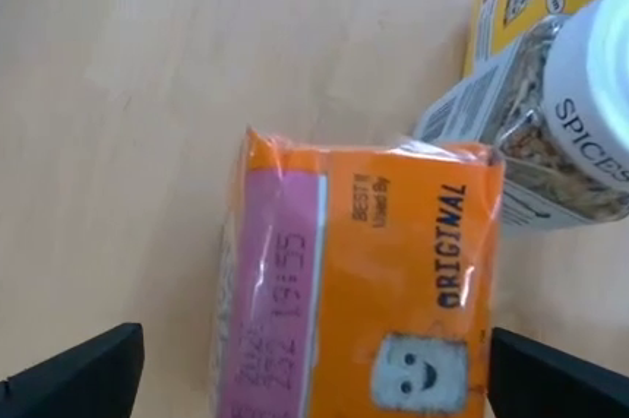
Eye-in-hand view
**Question:** Suppose a robot drags the white-capped seasoning jar a little to the left. Relative to the image, is that toward the centre or away from the centre?
A. away from the centre B. toward the centre
**Answer:** B.

**Question:** If the image is split into two equal columns numbered 0 and 1 from the right, which holds the white-capped seasoning jar, column 0 or column 1?
A. column 0 B. column 1
**Answer:** A.

**Question:** Which side edge of the image, right or left, would the yellow box at pixel (492, 18) reach first if pushed sideways along the shortest route out?
A. right B. left
**Answer:** A.

**Question:** Swinging the camera right or left: which one points it more away from the yellow box at pixel (492, 18)?
A. left B. right
**Answer:** A.

